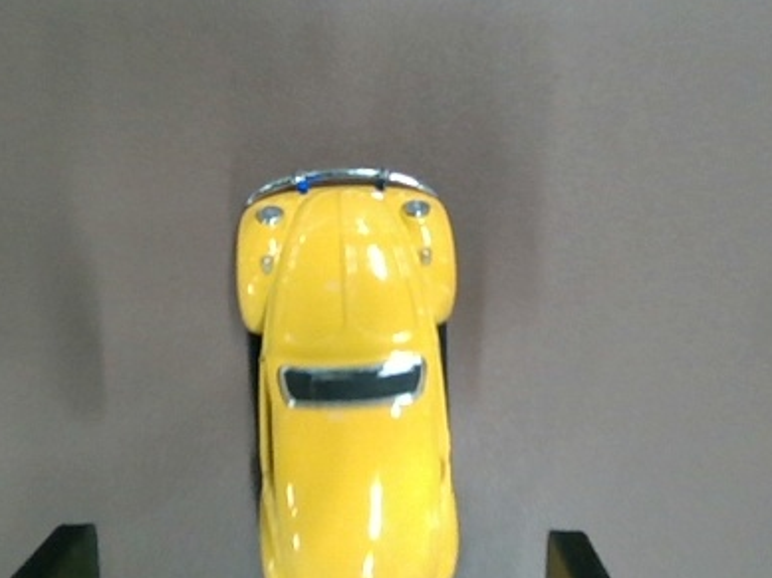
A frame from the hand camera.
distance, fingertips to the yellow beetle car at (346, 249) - 6 centimetres
